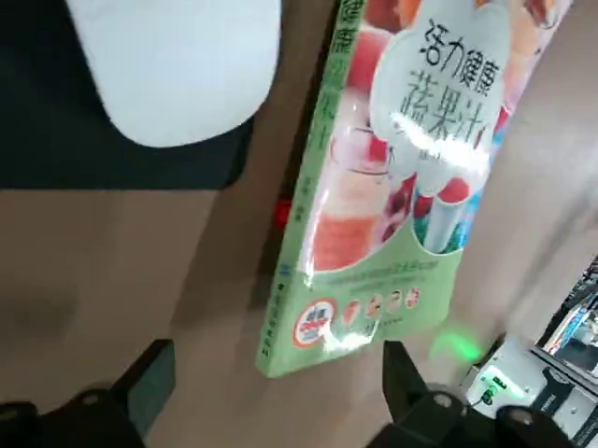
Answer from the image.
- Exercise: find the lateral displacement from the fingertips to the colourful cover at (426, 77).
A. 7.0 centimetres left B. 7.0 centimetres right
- B
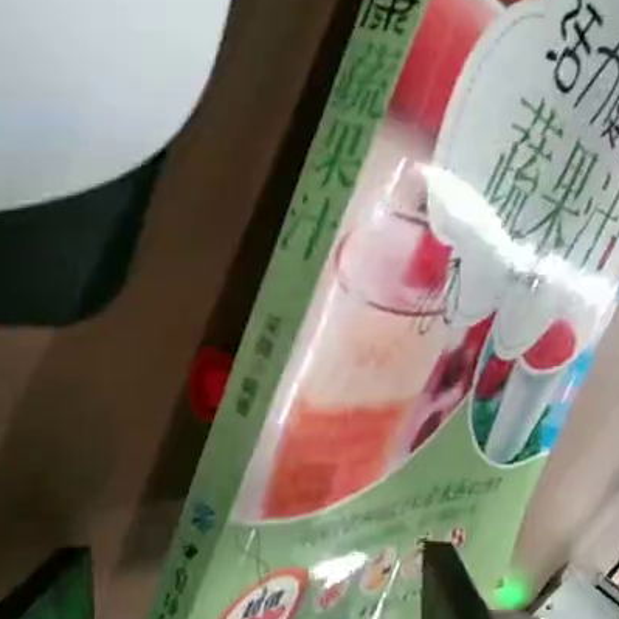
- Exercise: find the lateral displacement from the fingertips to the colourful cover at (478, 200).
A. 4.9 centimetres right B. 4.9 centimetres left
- A
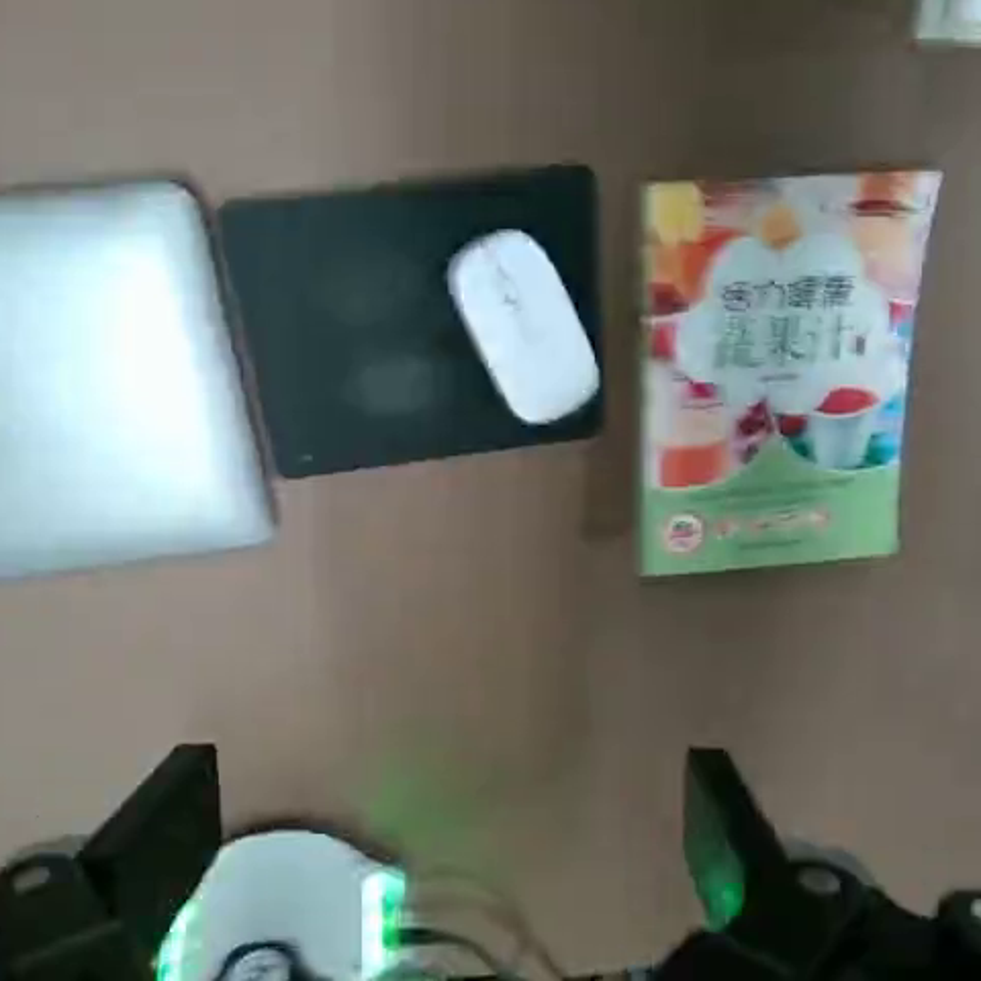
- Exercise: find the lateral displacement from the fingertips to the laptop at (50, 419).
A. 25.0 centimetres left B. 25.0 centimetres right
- A
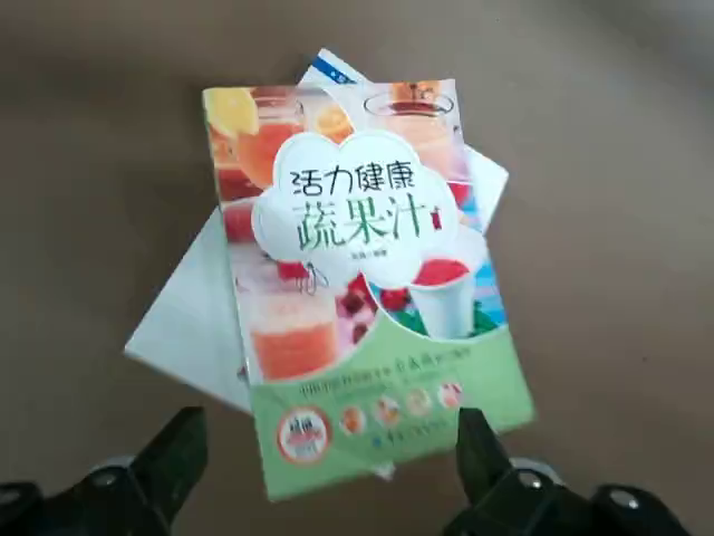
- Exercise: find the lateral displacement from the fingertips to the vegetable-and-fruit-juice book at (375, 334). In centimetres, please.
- 1.7 centimetres right
